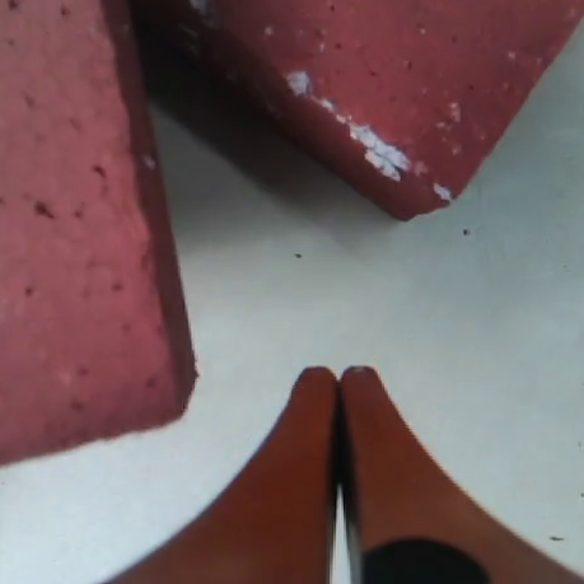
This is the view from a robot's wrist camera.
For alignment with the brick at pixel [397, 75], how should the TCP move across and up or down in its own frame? 1.3 cm right; 5.9 cm up
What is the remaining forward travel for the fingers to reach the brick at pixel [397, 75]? 4.2 cm
